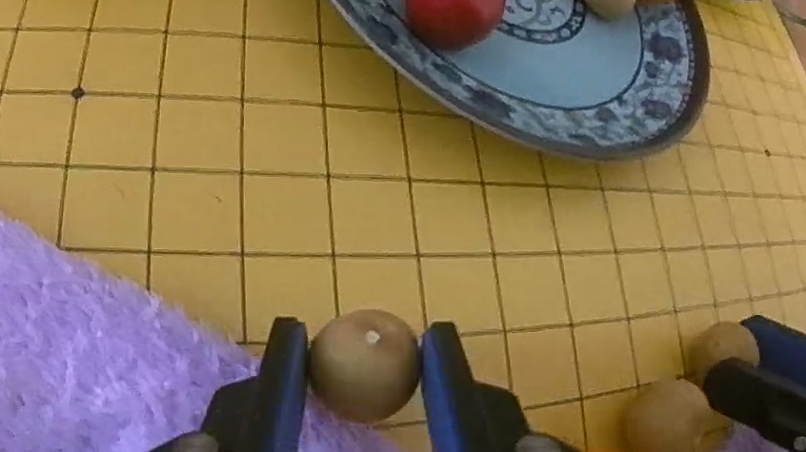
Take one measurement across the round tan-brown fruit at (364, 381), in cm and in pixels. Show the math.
Actual size ≈ 2.3 cm
Edge pixels: (364, 310), (364, 422)
Size in pixels = 422 − 310 = 112 px
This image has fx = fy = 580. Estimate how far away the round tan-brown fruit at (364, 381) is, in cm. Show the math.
Distance from the camera = focal length × actual size / size in pixels = 580 × 2.3 / 112 = 11.9 cm
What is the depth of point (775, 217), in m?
0.212
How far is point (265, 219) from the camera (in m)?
0.150
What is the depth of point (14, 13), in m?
0.151
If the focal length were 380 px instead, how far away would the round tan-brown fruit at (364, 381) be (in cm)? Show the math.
Distance from the camera = focal length × actual size / size in pixels = 380 × 2.3 / 112 = 7.8 cm
